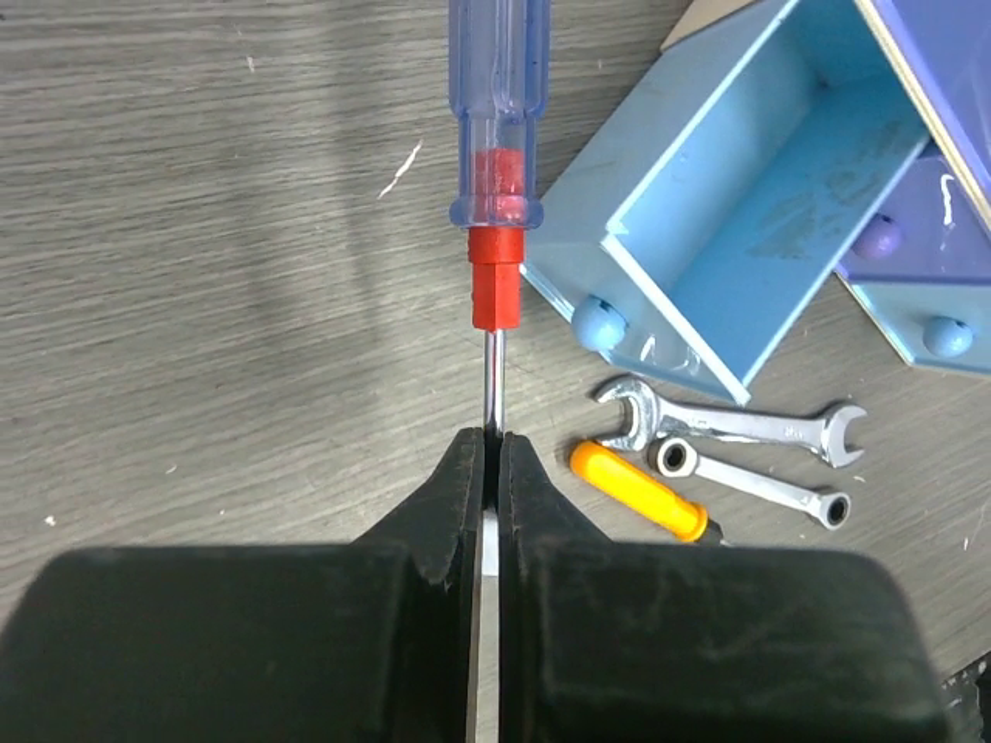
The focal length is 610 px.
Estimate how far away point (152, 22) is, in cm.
17.7
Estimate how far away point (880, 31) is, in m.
0.18
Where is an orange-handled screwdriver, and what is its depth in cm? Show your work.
Location: (596, 465)
Edge pixels: (638, 513), (657, 481)
Span in the image = √((657 − 638)² + (513 − 481)²) = 37 px
True span ≈ 1.6 cm
Distance from the camera = focal length × true span / span in the image = 610 × 1.6 / 37 = 26.4 cm
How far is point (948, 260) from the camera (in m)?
0.25
